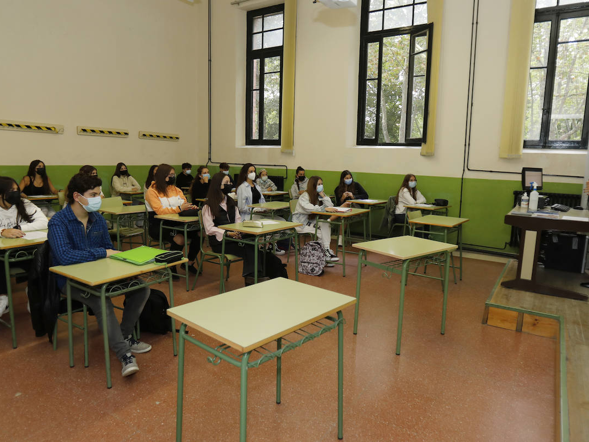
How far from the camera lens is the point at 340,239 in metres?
6.25

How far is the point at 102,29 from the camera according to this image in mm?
6993

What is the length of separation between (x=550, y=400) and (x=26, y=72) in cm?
722

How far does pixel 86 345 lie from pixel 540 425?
2.58m

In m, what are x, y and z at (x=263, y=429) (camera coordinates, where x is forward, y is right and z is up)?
(2.03, -0.15, -1.01)

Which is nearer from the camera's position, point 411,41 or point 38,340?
point 38,340

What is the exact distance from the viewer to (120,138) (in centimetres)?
750

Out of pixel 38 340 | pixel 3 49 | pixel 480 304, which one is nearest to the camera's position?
pixel 38 340

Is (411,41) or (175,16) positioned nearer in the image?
(411,41)

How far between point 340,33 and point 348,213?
3.73 m

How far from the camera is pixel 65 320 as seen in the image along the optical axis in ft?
9.91

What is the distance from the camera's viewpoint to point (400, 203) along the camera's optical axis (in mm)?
6068

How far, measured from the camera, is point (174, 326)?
2689 millimetres

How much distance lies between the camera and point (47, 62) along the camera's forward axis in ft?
20.8

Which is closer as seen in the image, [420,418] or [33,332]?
[420,418]

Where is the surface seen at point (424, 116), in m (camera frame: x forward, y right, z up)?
(6.18, 1.92, 1.53)

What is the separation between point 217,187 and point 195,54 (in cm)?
579

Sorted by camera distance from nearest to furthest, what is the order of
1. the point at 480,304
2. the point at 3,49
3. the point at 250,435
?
the point at 250,435 < the point at 480,304 < the point at 3,49

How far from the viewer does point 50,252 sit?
253 centimetres

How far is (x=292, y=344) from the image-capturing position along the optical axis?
5.25 feet

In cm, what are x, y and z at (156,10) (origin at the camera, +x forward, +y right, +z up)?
(786, -258, 395)

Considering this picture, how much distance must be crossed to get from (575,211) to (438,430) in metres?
3.27

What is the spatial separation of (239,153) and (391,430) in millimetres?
7116
